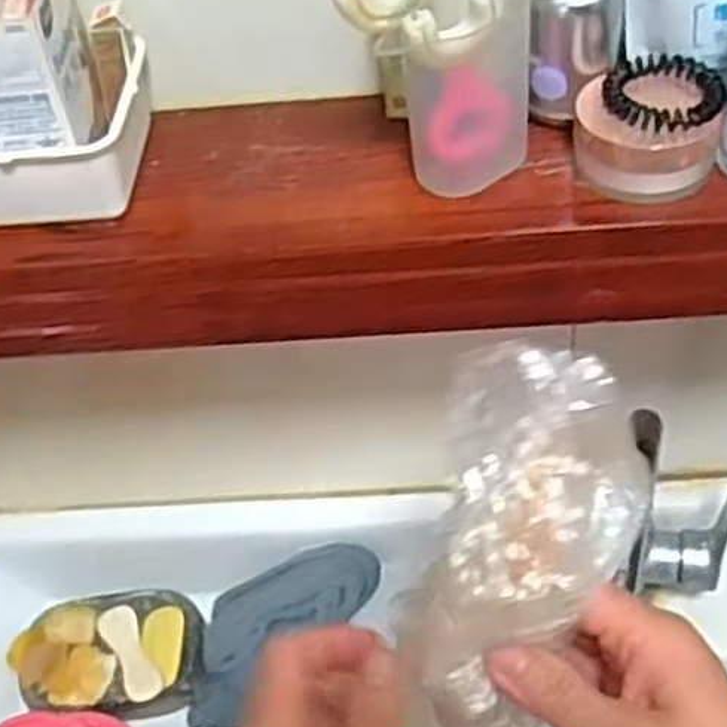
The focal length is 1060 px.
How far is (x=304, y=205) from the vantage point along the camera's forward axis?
0.495 meters

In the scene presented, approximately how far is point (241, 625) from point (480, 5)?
0.493m

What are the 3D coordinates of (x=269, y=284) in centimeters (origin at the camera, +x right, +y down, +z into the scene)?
(-4.3, -3.7, 49.6)

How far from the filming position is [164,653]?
2.580 ft

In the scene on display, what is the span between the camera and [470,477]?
0.379m

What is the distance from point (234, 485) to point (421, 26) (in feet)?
1.747

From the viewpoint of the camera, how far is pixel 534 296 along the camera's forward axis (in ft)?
1.629

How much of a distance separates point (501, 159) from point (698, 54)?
0.101 metres

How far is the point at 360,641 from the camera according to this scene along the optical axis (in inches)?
16.57

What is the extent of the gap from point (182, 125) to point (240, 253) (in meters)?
0.103

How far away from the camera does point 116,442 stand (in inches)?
34.33

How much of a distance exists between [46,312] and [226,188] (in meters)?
0.102

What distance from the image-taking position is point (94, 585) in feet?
2.813

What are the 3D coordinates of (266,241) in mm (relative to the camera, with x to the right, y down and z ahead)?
(-44, -56, 488)

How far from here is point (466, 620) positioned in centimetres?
37.8

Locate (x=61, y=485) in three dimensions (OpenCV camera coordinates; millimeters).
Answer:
(-242, 99, 861)

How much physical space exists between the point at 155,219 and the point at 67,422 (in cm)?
40.6

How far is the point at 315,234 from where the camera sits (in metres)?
0.487
